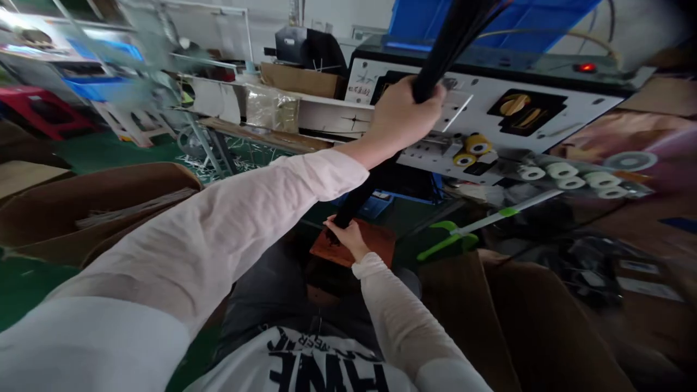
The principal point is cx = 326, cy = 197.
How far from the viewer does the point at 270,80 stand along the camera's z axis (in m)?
0.452

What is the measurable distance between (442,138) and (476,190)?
27.8 centimetres

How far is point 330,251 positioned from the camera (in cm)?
55.8

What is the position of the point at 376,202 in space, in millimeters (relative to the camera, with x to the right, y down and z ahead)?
(351, 44, 1193)

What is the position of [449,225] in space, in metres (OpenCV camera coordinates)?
(0.841, 0.247, 1.160)

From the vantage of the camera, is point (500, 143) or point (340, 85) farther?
point (340, 85)

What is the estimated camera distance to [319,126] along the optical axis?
44.4 cm

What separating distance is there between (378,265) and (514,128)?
0.440 metres

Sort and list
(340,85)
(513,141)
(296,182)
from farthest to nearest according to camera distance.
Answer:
(340,85) > (513,141) > (296,182)

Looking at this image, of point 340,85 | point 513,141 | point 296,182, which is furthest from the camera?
point 340,85

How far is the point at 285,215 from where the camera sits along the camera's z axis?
0.549 feet

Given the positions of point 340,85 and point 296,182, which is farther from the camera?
point 340,85

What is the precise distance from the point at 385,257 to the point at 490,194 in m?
1.447

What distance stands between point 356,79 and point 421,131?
30.5 cm

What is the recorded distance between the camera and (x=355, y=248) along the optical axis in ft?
1.316

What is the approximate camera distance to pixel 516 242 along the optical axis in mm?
1261

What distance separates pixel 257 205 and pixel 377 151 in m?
0.129

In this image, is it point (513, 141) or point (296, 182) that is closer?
point (296, 182)

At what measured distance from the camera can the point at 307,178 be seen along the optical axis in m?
0.156

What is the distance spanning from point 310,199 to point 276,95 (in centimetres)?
38.2

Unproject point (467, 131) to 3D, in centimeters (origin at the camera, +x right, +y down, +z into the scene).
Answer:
(29.3, -18.3, 35.3)

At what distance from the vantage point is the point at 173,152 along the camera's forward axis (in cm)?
183.9

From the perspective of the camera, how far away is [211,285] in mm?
132
